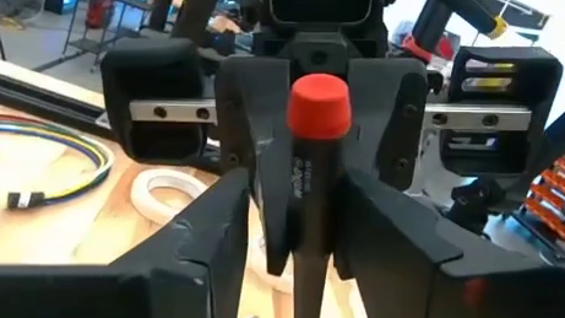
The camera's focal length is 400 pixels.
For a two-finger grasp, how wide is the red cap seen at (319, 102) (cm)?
About 1.4 centimetres
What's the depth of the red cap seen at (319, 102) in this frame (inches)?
About 3.5 inches
